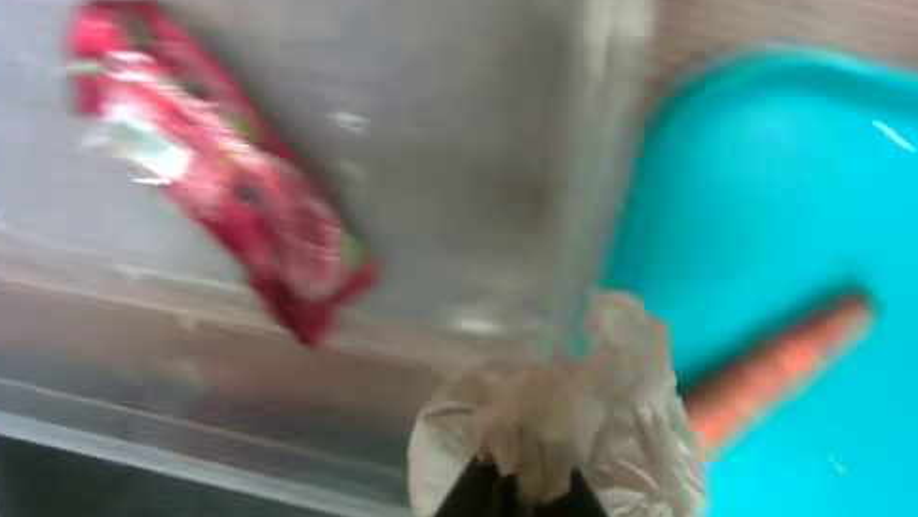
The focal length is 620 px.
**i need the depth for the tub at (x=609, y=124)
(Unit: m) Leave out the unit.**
0.227

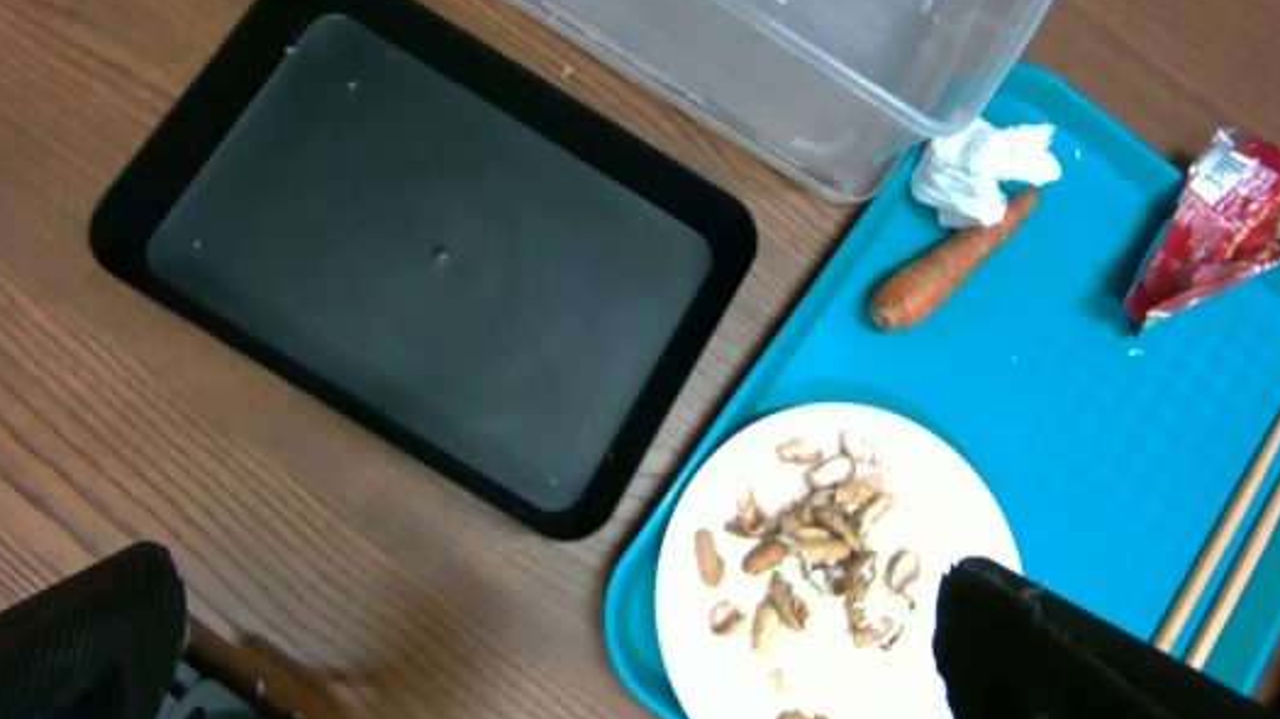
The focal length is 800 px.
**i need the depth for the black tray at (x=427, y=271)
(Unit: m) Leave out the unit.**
0.397

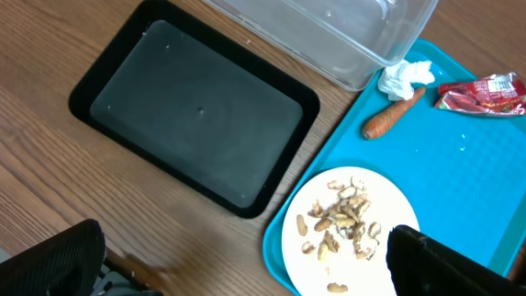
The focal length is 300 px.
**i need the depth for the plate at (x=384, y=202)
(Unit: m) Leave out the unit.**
0.399

